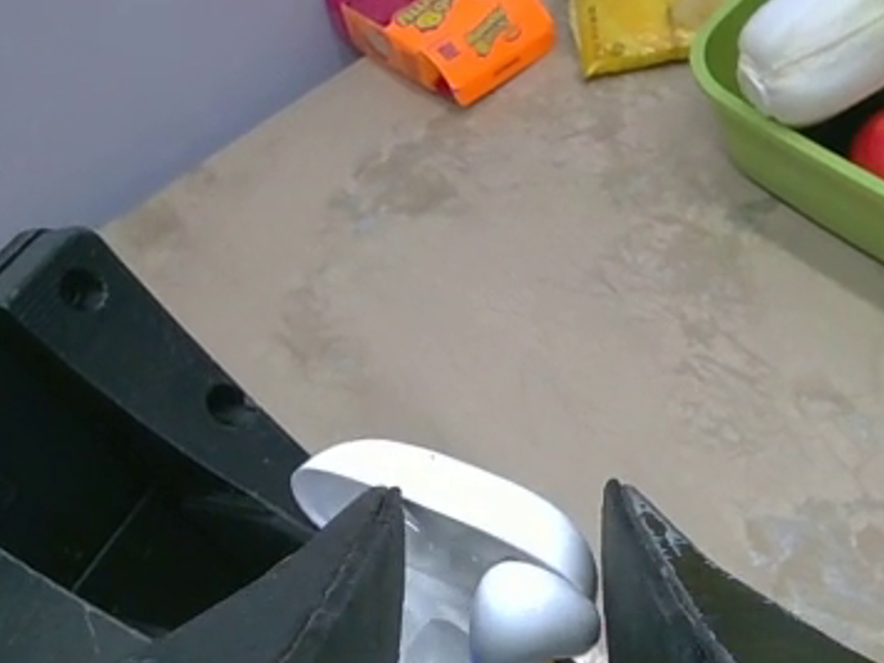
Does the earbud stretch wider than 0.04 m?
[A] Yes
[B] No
B
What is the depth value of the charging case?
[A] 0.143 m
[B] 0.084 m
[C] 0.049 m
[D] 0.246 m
A
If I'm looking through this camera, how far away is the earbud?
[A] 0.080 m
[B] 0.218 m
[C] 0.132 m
C
